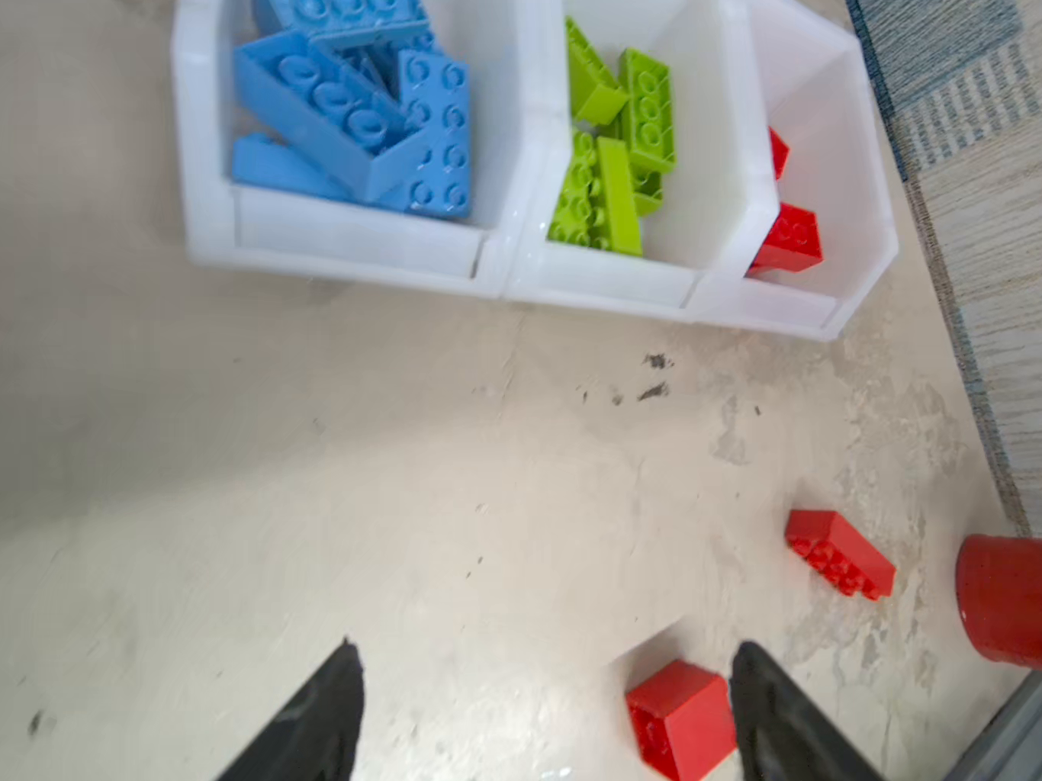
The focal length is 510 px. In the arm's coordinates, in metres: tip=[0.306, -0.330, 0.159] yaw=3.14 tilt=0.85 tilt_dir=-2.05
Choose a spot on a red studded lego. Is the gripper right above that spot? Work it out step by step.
Red studded lego: at (821, 535)
Where the gripper would land: (384, 586)
Error right in the image ≈ 0.250 m
Error up in the image ≈ 0.014 m
Image right, in the arm's axes = (cos(yaw), sin(yaw)) = (cos(3.14), sin(3.14)) = (-1.000, 0.002)
Image up, in the arm's axes = (-sin(yaw), cos(yaw)) = (-0.002, -1.000)
Move = error right × image right + error up × image up = 0.250 × (-1.000, 0.002) + 0.014 × (-0.002, -1.000) = (-0.250, -0.013) m
Target = tip + move = (0.306, -0.330) + (-0.250, -0.013) = (0.056, -0.343) m
Distance to move = √((-0.250)² + (-0.013)²) = 0.250 m
Lined up (within 0.02 m)? 0.250 ≥ 0.02, so no
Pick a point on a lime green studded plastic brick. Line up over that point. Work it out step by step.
Lime green studded plastic brick: at (648, 137)
Where the gripper would land: (384, 586)
Error right in the image ≈ 0.124 m
Error up in the image ≈ 0.223 m
Image right, in the arm's axes = (cos(yaw), sin(yaw)) = (cos(3.14), sin(3.14)) = (-1.000, 0.002)
Image up, in the arm's axes = (-sin(yaw), cos(yaw)) = (-0.002, -1.000)
Move = error right × image right + error up × image up = 0.124 × (-1.000, 0.002) + 0.223 × (-0.002, -1.000) = (-0.124, -0.223) m
Target = tip + move = (0.306, -0.330) + (-0.124, -0.223) = (0.182, -0.553) m
Distance to move = √((-0.124)² + (-0.223)²) = 0.255 m
Lined up before moving (within 0.02 m)? 0.255 ≥ 0.02, so no
